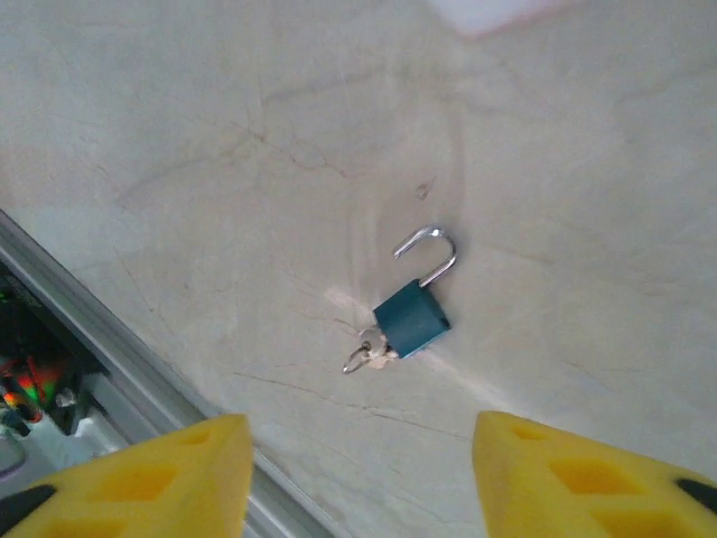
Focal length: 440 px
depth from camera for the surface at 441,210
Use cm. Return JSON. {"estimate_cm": 17.6}
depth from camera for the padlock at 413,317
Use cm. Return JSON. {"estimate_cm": 17.4}
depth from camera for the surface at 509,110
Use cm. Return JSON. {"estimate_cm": 16.0}
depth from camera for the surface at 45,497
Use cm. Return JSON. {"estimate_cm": 6.1}
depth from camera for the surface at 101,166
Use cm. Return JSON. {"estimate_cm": 28.4}
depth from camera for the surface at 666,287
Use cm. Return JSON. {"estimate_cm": 14.2}
